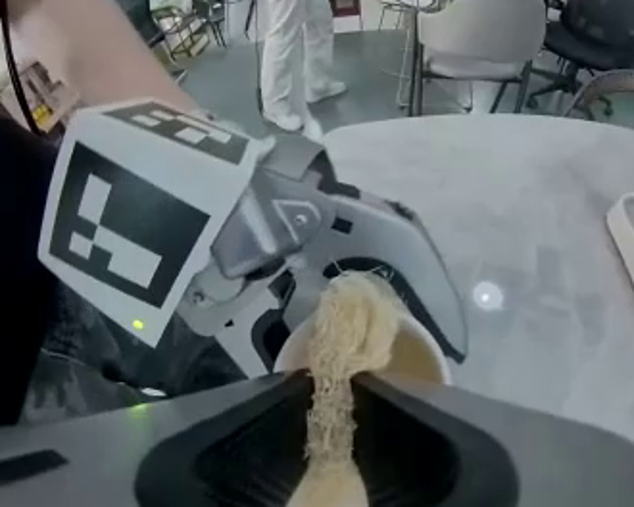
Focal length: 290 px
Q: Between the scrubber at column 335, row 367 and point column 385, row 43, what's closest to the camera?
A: the scrubber at column 335, row 367
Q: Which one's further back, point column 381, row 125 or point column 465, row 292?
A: point column 381, row 125
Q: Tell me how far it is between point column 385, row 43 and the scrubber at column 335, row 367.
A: 242.9 centimeters
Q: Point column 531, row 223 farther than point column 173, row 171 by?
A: 15.9 centimeters
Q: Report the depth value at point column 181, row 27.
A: 239.2 centimeters
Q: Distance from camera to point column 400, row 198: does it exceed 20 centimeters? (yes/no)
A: yes
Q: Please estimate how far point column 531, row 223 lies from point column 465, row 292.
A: 10.7 centimeters
